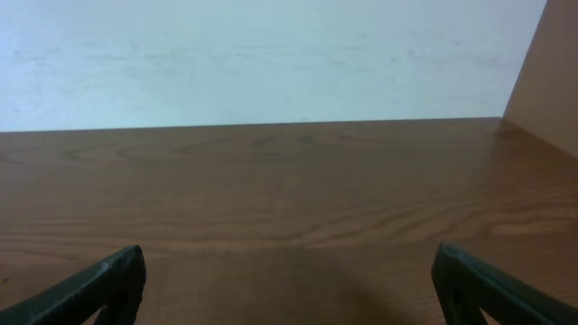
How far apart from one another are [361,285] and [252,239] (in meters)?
0.127

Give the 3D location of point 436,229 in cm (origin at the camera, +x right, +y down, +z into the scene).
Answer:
(18.0, 8.2, 34.9)

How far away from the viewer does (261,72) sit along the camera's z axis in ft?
1.850

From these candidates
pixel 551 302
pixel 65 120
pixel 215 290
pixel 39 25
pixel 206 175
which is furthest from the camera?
pixel 65 120

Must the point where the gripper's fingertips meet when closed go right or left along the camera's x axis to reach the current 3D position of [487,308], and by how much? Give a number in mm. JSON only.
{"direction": "right", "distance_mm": 48}

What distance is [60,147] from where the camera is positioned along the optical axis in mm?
526

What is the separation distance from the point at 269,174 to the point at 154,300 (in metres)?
0.233

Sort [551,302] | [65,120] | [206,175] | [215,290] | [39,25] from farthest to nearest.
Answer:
1. [65,120]
2. [39,25]
3. [206,175]
4. [215,290]
5. [551,302]

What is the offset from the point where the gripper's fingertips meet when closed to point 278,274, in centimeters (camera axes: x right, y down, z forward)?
(-0.8, 7.9, 19.9)

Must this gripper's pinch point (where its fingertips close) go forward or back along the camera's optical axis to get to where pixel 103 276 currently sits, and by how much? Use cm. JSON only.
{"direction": "back", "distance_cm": 2.0}

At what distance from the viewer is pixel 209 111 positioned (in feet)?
1.945

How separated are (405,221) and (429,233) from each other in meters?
0.029

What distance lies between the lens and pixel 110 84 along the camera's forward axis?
553mm

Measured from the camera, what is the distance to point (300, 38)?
54.0cm

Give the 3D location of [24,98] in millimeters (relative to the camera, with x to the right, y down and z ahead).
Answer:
(-500, -119, 555)

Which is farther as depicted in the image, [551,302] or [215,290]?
[215,290]

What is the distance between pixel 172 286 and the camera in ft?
0.922

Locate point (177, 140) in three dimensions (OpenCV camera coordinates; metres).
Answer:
(-0.204, -0.039, 0.549)

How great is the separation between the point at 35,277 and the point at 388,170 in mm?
459

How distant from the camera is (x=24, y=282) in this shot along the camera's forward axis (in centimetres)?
28.4

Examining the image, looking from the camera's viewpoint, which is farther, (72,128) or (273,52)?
(72,128)

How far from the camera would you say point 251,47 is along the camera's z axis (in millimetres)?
540

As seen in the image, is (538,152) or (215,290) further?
(538,152)

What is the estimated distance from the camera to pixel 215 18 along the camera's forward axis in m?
0.513

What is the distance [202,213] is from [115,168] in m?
0.199

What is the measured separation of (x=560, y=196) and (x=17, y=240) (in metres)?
0.696

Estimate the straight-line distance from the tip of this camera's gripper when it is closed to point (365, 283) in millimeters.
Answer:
223
